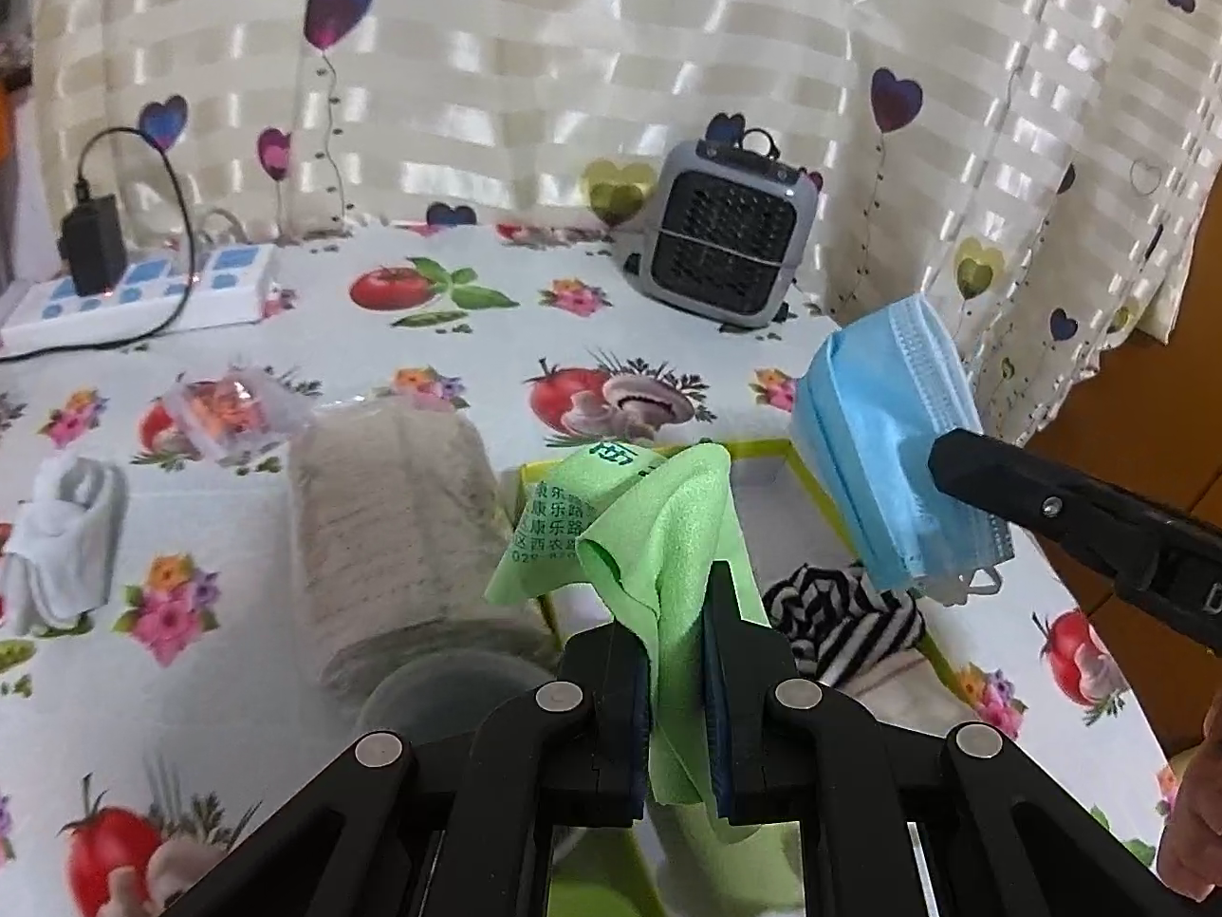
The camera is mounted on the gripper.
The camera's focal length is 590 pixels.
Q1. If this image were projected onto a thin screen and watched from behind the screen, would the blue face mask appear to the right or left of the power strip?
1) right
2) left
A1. 2)

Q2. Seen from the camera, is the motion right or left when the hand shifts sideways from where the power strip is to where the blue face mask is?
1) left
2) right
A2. 2)

